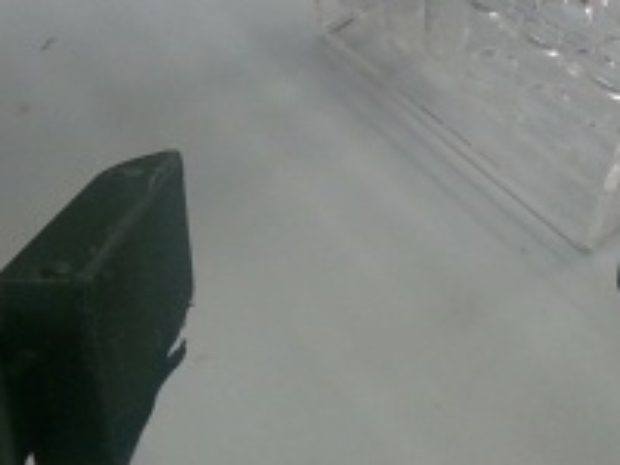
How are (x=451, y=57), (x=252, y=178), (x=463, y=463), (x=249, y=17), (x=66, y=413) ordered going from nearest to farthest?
1. (x=66, y=413)
2. (x=463, y=463)
3. (x=451, y=57)
4. (x=252, y=178)
5. (x=249, y=17)

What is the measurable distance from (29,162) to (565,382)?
8.56 inches

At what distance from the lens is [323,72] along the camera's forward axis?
287 mm

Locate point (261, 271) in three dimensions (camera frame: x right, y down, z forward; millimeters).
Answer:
(-16, 13, 236)

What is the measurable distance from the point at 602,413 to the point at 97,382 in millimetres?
167

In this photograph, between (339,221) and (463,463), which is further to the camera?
(339,221)

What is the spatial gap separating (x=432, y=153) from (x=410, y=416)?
0.336ft

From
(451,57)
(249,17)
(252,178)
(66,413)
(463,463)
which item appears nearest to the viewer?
(66,413)

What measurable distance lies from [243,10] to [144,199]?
250 millimetres

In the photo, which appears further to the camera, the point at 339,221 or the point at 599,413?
the point at 339,221

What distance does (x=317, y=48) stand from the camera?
29.5 cm

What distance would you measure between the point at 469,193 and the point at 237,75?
0.376ft

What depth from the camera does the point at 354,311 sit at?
0.223m

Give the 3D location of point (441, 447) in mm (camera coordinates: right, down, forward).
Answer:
(38, 62, 196)

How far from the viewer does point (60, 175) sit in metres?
0.271

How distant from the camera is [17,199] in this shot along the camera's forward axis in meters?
0.267

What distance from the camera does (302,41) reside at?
29.9cm

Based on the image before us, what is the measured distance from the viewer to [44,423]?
0.076 metres

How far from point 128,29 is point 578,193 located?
21.6cm

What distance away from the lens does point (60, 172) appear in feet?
0.895

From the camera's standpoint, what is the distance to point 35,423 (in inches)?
2.98

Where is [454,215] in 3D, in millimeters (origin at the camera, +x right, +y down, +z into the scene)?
(52, -6, 239)
